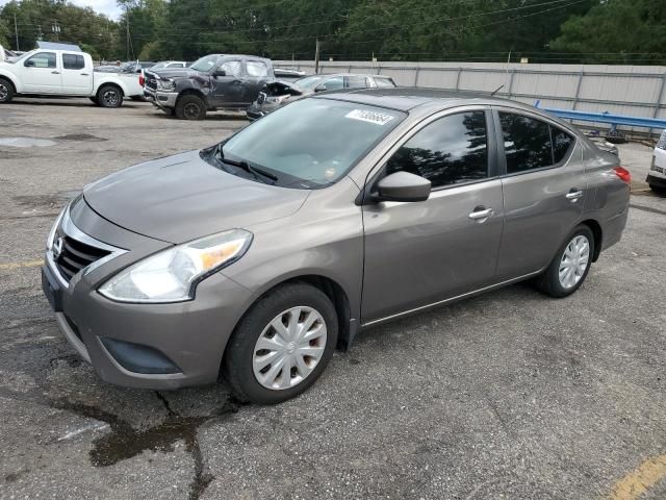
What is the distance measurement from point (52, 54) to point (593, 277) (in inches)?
665

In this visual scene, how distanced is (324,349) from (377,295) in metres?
0.45

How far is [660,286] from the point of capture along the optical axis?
17.0 ft

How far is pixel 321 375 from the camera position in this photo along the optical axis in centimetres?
320

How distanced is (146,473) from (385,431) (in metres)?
1.16

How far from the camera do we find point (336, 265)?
2.95m

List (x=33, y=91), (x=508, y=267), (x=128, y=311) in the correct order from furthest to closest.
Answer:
(x=33, y=91)
(x=508, y=267)
(x=128, y=311)

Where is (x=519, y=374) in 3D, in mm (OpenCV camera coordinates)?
(1174, 782, 3510)

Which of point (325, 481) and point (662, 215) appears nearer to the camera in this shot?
point (325, 481)

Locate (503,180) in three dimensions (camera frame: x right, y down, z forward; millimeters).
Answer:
(1171, -476, 3844)

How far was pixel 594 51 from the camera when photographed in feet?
125

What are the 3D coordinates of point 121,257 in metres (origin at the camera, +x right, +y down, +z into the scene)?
(-0.96, 0.04, 2.54)

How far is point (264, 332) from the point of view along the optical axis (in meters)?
2.78

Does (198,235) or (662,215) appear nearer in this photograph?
(198,235)

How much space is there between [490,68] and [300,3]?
5337 cm

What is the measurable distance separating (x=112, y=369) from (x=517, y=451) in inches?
78.9

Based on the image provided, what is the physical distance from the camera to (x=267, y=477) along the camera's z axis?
8.09 ft

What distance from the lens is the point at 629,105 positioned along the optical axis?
22234 mm

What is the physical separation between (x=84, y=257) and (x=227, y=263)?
0.70m

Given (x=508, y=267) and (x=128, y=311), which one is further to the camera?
(x=508, y=267)

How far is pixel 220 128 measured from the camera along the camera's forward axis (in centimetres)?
1498

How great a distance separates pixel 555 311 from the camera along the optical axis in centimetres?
448

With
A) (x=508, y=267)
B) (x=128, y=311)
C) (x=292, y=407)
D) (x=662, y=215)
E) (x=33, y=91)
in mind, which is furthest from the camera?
(x=33, y=91)
